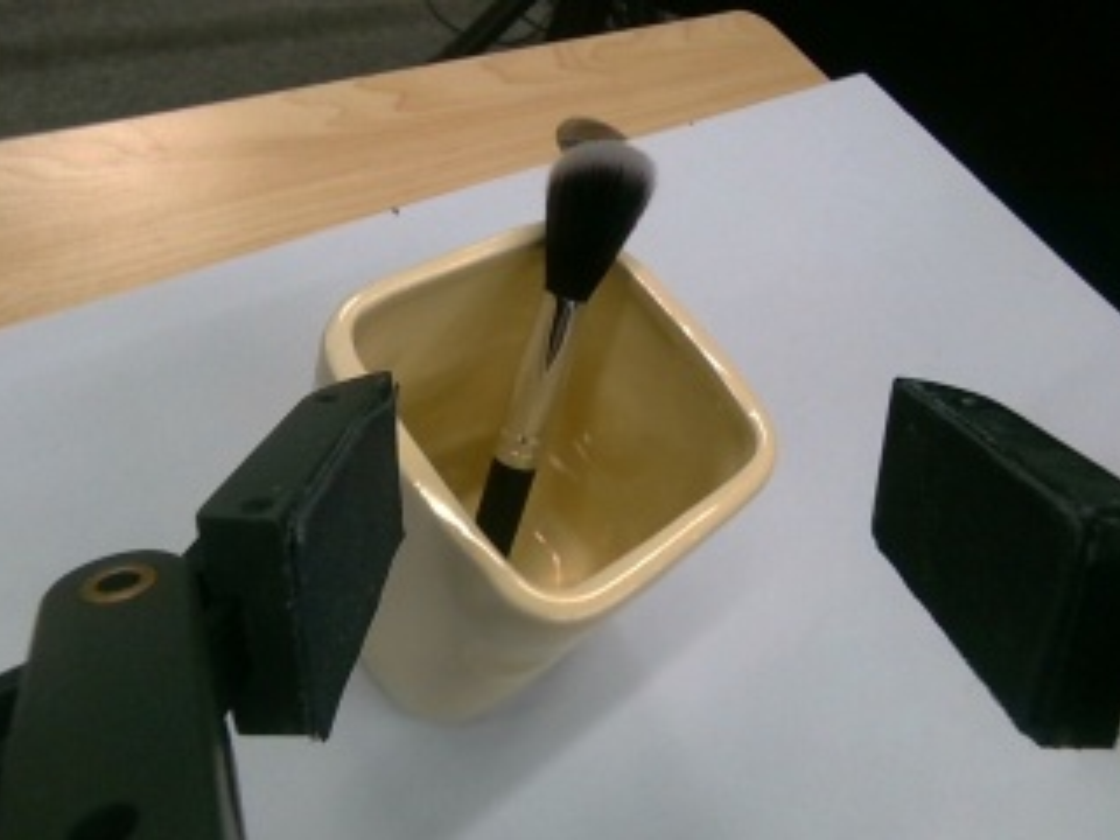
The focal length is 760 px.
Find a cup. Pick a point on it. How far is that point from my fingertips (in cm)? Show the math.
Where the fingertips would meet: at (631, 433), depth ≈ 11.2 cm
Cup: at (523, 593), depth ≈ 13.6 cm
Forward = object depth − fingertip depth = 13.6 − 11.2 = 2.4 cm
Right of the fingertips ≈ -1.7 cm
Down from the fingertips ≈ 2.9 cm
Straight-line distance = √(forward² + right² + down²) = √(2.4² + (-1.7)² + 2.9²) = 4.1 cm
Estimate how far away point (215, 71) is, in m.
1.35
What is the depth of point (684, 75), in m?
0.50
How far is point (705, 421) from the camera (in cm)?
18.5
